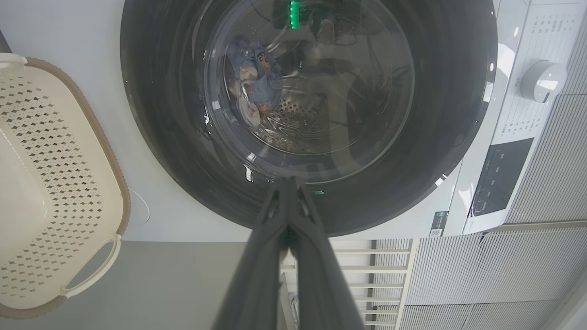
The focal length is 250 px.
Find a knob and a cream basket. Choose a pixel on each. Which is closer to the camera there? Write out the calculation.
Knob: at (543, 79), depth ≈ 33.3 cm
Cream basket: at (48, 204), depth ≈ 42.1 cm
Compare the depths: 33.3 < 42.1
Closer: knob
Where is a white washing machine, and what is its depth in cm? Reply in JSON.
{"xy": [58, 0], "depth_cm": 31.4}
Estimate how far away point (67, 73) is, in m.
0.363
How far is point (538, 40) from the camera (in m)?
0.312
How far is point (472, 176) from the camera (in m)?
0.419
